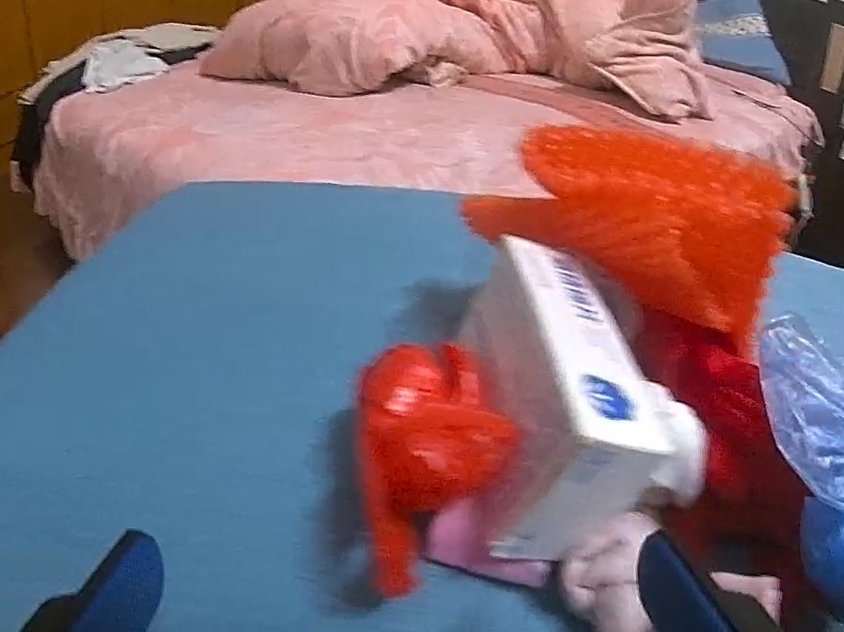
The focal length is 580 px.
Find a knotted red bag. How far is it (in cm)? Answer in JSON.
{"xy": [428, 438], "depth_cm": 16.8}
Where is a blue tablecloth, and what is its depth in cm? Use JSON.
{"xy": [174, 362], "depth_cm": 27.8}
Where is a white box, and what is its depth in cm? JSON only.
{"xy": [578, 409], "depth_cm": 14.8}
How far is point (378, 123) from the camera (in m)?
0.76
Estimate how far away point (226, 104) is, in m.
0.86
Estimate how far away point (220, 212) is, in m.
0.42
